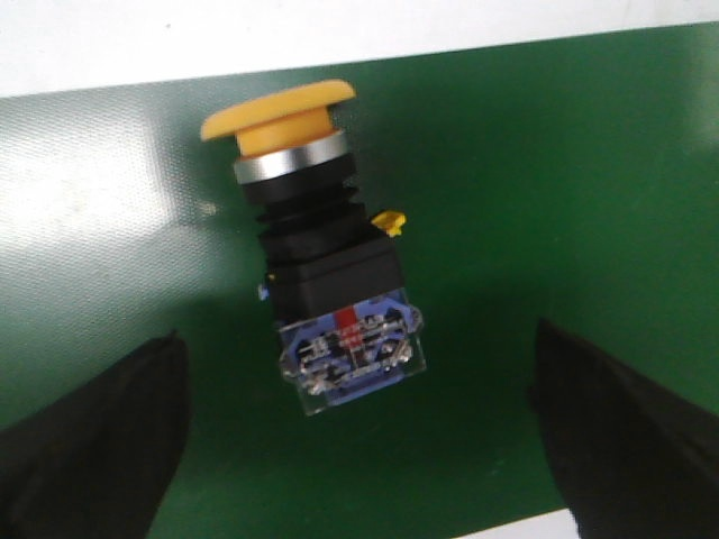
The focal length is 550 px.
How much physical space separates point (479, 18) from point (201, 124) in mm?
82

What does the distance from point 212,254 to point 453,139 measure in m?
0.073

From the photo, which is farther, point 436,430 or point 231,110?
point 436,430

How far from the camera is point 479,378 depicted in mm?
162

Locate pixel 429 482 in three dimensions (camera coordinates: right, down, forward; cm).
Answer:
(2.0, 6.9, 16.1)

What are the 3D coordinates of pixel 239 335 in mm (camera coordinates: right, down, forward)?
(-33, 25, 150)

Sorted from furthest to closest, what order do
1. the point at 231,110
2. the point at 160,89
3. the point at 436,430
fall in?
the point at 436,430 > the point at 160,89 > the point at 231,110

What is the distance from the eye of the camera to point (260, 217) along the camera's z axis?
127mm

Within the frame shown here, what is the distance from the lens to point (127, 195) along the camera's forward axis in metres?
0.144

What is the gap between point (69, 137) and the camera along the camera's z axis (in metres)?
0.140

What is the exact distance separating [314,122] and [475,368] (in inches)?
3.46

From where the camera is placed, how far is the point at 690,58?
16.6cm

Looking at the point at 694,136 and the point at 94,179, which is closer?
the point at 94,179

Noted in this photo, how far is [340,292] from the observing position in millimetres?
118

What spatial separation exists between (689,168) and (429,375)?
0.331ft

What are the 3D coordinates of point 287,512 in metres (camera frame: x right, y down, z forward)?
(-0.020, 0.075, 0.155)

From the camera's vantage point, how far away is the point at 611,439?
0.085 metres

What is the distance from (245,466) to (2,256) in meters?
0.084

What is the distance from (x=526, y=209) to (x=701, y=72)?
0.226ft

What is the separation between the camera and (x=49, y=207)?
141 mm

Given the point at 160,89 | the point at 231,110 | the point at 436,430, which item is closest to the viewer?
the point at 231,110

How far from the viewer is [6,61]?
5.30 inches

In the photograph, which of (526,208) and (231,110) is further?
(526,208)
